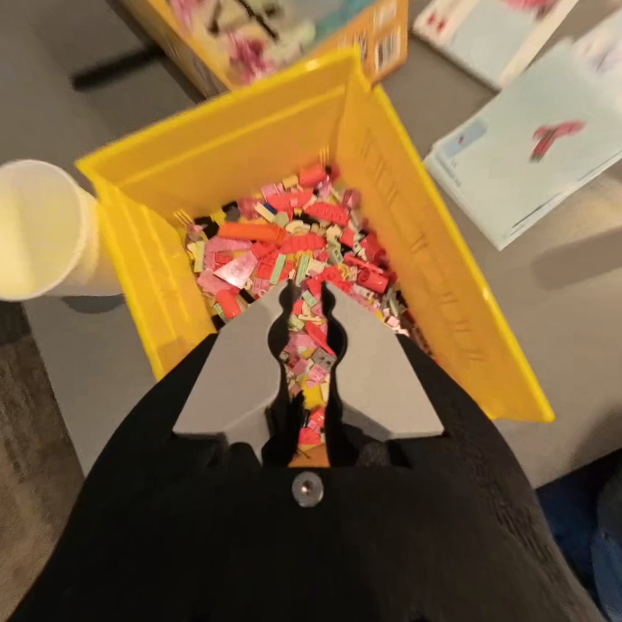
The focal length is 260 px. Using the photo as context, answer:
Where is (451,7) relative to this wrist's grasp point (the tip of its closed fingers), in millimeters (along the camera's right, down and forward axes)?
(157, -323, 139)

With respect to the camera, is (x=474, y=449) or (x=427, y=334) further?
(x=427, y=334)

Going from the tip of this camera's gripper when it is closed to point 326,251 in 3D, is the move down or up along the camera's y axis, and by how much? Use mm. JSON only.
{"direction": "up", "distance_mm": 42}

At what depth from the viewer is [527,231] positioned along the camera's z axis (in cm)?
27.1

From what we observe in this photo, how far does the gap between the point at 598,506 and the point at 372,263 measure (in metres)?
0.418

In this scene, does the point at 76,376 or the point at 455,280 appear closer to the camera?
the point at 455,280

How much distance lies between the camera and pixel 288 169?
0.857 feet

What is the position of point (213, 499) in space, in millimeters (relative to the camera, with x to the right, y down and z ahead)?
(-18, 35, 48)

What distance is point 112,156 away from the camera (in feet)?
0.591

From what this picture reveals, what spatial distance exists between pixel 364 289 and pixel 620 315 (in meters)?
0.258

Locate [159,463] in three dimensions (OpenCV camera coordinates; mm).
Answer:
(-33, 34, 57)

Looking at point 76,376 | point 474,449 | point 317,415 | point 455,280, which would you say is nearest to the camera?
point 474,449

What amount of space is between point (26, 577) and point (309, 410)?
1.426 metres

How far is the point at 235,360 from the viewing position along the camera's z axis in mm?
84

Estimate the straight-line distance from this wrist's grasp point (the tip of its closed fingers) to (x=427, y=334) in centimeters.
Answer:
14.9

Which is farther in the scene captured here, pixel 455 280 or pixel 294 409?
pixel 294 409

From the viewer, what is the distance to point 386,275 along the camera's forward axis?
252 millimetres

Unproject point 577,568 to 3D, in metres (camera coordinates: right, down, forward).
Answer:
(0.356, 0.344, 0.349)

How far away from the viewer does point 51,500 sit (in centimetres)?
91.1

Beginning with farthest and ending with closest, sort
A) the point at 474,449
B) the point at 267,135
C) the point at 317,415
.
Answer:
the point at 317,415, the point at 267,135, the point at 474,449

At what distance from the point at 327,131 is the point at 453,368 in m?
0.240

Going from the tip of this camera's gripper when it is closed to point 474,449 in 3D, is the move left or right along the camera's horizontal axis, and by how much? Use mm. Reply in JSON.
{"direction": "right", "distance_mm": 38}

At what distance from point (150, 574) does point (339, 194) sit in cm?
28.5

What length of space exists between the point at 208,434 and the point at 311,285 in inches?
7.89

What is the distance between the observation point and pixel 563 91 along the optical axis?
0.255m

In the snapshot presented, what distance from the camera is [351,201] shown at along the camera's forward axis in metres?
0.254

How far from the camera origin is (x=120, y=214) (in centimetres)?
19.3
